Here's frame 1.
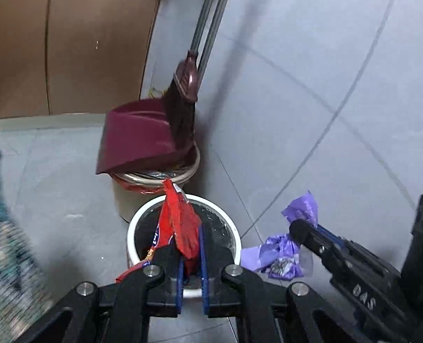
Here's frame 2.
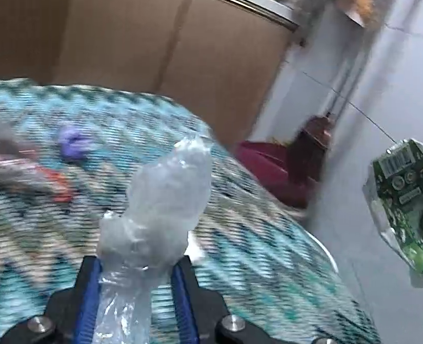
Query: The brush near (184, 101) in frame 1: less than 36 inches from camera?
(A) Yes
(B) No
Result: A
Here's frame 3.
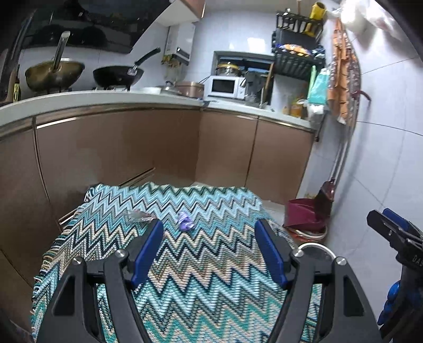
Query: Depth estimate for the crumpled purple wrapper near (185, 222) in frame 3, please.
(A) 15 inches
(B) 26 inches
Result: A
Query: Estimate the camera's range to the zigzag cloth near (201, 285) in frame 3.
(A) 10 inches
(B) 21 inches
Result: A
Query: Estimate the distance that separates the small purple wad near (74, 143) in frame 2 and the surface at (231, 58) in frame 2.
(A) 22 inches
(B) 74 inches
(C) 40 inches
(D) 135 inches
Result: C
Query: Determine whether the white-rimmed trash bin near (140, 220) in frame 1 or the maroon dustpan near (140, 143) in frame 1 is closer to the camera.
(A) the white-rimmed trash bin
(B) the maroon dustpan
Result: A
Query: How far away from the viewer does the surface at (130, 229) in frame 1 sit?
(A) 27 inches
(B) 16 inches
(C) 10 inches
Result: B
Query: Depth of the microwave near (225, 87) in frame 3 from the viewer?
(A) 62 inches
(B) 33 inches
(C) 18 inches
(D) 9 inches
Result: A
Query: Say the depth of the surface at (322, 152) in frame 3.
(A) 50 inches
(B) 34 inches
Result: B
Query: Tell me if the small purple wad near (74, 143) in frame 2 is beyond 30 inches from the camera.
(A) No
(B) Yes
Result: A
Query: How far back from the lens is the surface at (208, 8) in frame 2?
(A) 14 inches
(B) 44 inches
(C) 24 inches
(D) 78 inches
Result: B
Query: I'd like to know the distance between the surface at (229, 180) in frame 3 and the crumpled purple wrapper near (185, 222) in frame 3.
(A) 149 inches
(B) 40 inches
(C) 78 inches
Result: B
